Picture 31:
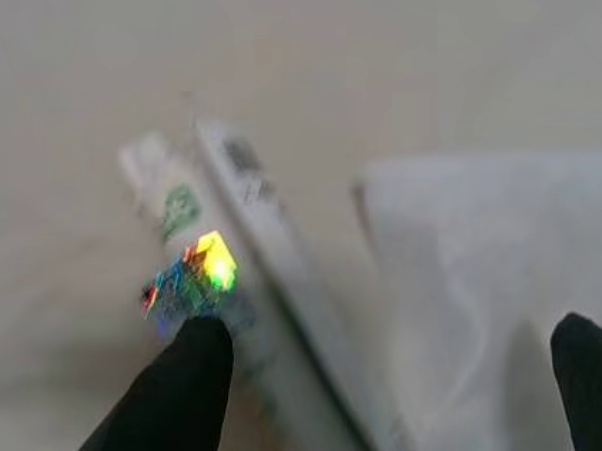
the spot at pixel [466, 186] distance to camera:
4.8 inches
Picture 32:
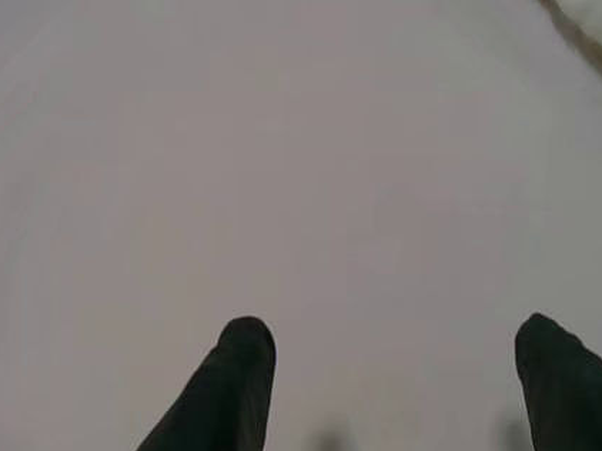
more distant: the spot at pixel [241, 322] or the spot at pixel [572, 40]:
the spot at pixel [572, 40]
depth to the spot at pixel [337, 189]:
10.5 inches
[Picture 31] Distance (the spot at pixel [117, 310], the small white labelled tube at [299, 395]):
1.6 inches
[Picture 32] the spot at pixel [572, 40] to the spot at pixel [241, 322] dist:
10.0 inches
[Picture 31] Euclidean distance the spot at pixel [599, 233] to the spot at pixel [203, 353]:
3.3 inches
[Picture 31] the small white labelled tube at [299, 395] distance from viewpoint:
4.0 inches
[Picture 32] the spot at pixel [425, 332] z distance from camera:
8.1 inches
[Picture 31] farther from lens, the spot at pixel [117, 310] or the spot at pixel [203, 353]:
the spot at pixel [117, 310]
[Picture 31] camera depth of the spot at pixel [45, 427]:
4.3 inches
